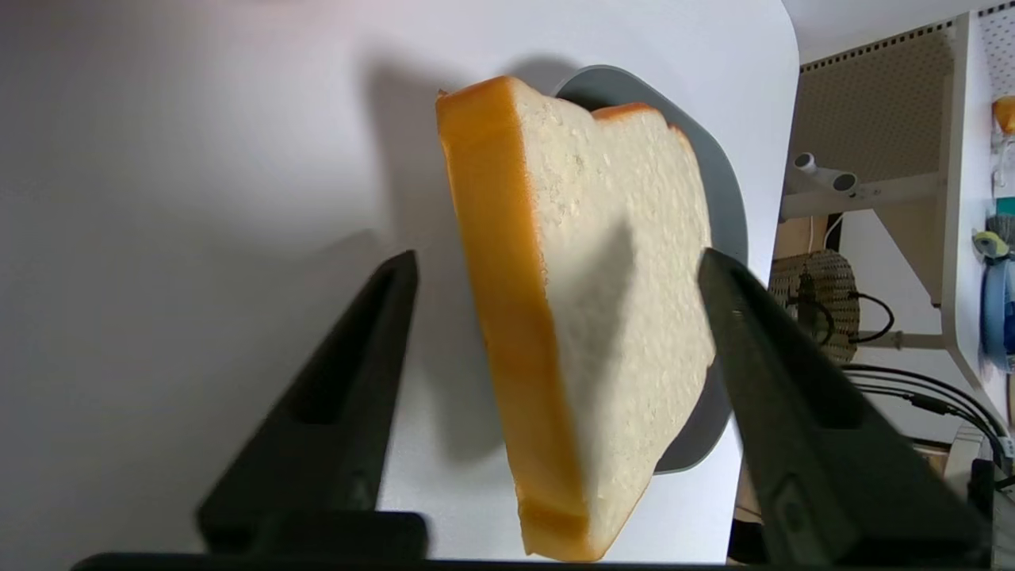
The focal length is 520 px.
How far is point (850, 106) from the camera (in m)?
1.075
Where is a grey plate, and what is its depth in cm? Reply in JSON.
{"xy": [600, 86], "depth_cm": 17.0}
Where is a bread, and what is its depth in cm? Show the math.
Pixel: (580, 193)
Edge pixels: (558, 100), (640, 497)
Apparent size = √((640 − 558)² + (497 − 100)²) = 405 px
Real size ≈ 10.3 cm
Depth = focal length × real size / apparent size = 520 × 10.3 / 405 = 13.2 cm
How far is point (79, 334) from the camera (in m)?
0.099
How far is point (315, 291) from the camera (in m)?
0.130
